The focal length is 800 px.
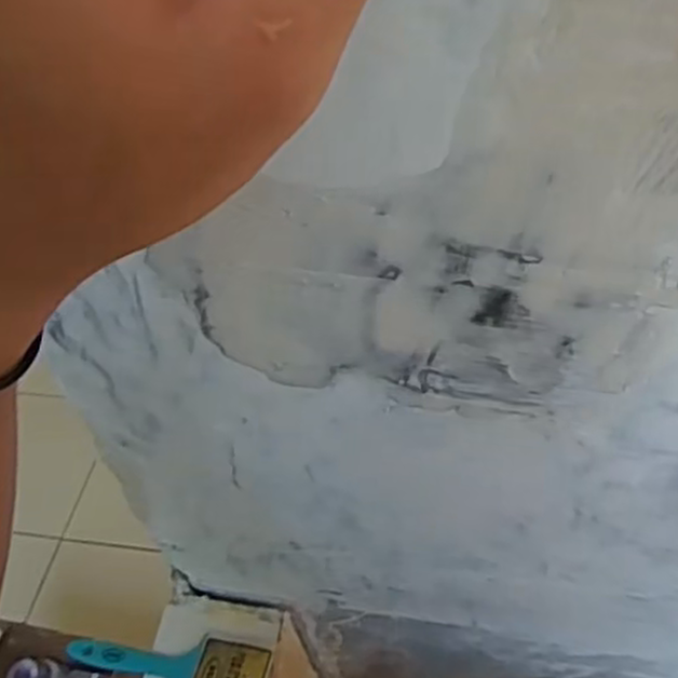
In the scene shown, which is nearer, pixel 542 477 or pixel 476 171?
pixel 476 171

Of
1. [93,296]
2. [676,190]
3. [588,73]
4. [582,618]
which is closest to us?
[588,73]

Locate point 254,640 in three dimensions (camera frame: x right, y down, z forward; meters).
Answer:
(-0.082, 0.295, 0.807)

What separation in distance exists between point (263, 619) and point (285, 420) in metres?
0.357

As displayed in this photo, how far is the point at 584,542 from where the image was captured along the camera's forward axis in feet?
2.046

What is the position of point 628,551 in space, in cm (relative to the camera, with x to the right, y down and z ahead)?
(22.9, 16.8, 62.2)

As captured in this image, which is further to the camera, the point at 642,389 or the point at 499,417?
the point at 499,417

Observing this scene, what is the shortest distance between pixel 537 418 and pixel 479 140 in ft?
0.718

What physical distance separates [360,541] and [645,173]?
45.6 cm

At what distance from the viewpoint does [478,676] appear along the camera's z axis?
951 mm

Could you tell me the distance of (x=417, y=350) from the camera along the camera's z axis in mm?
463

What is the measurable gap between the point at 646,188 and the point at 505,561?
1.399 feet

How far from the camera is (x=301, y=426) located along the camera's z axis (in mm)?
556

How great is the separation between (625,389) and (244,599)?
53.3cm

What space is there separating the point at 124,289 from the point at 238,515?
11.24 inches

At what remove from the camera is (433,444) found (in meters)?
0.547

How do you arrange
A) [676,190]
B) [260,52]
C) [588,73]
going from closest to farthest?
[260,52] → [588,73] → [676,190]

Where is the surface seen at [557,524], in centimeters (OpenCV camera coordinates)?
(16.7, 14.1, 60.4)

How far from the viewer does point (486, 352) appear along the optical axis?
452 mm

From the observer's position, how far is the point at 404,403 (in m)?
0.508

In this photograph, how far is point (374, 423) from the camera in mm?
538

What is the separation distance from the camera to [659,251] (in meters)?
0.365

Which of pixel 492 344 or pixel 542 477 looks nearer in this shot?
pixel 492 344
